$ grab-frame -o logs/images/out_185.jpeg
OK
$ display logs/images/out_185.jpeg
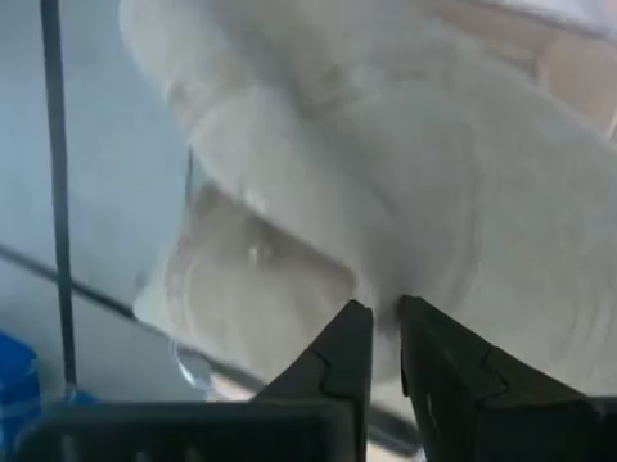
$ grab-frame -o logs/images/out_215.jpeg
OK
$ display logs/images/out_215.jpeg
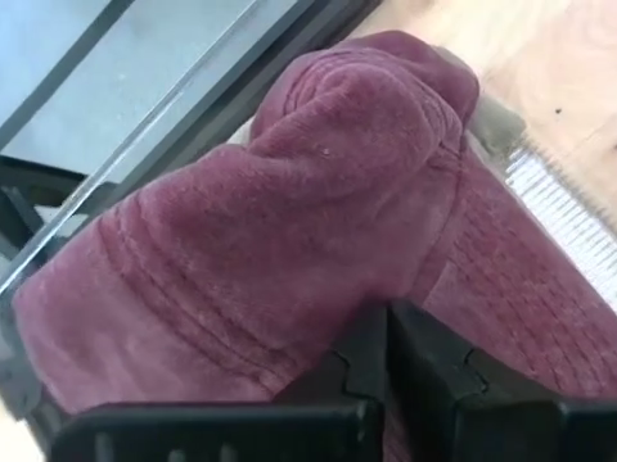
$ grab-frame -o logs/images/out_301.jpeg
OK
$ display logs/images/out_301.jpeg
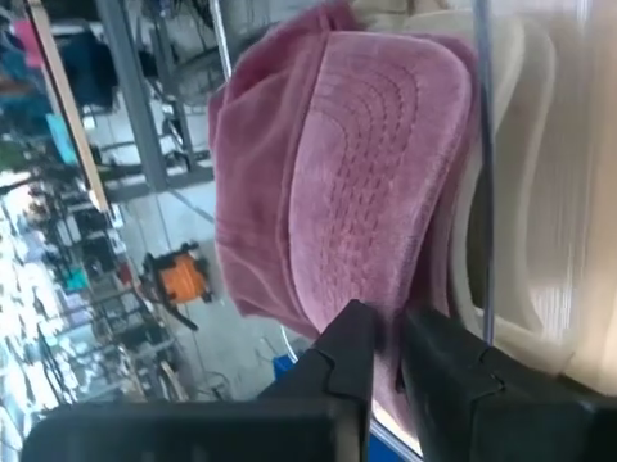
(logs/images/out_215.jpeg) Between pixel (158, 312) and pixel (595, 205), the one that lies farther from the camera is pixel (595, 205).
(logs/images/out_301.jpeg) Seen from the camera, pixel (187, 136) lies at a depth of 107 inches.
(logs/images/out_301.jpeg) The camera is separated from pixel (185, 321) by 174 inches.
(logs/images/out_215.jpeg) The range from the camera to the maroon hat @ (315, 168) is 4 inches.
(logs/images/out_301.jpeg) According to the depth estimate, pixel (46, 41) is 79 inches from the camera.
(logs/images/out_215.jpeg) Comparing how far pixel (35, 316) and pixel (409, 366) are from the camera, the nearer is pixel (409, 366).
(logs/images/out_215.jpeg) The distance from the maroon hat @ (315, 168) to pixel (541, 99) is 5 inches.
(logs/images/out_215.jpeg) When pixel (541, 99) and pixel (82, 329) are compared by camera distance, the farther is pixel (541, 99).
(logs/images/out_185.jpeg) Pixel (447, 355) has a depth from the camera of 3 inches.
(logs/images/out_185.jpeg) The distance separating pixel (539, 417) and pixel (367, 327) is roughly 2 inches.
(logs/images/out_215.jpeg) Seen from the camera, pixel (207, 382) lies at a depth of 4 inches.
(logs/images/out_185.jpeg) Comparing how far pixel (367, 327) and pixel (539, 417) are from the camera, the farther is pixel (367, 327).
